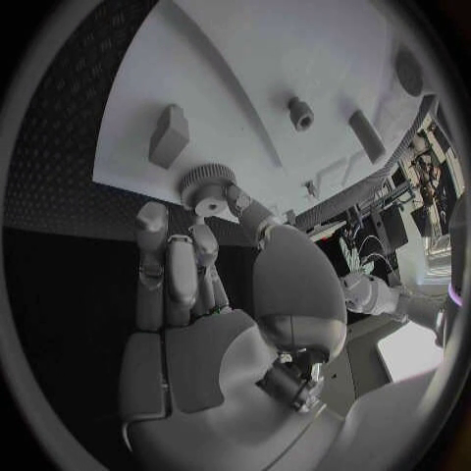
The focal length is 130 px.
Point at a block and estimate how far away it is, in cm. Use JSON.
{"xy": [168, 135], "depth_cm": 5.1}
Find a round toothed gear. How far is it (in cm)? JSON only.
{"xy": [207, 189], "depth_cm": 11.7}
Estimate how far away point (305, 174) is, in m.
0.164
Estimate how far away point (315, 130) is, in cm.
8.8
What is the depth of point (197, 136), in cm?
8.4
